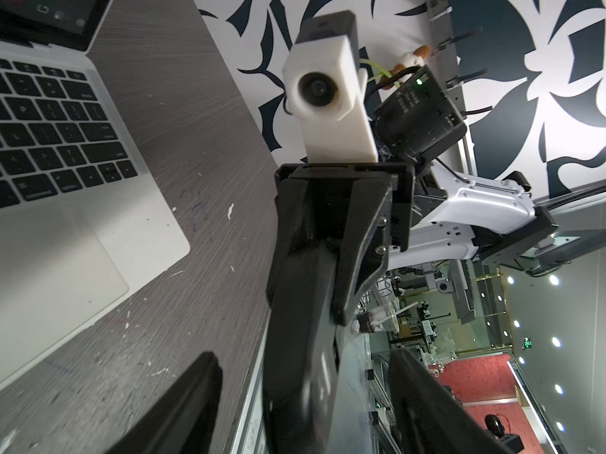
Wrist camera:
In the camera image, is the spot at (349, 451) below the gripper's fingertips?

yes

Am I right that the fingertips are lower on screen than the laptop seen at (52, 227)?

yes

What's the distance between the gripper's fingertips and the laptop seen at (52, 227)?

21.6 cm

